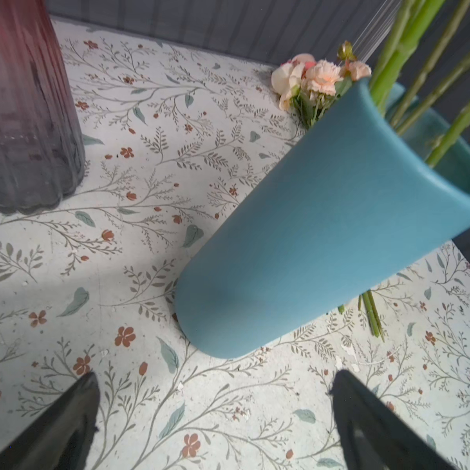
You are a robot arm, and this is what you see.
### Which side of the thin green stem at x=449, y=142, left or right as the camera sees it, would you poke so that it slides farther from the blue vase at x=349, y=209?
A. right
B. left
B

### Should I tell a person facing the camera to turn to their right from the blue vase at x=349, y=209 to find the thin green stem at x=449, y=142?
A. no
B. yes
A

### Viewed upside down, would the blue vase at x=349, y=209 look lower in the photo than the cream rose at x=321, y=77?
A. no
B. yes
A

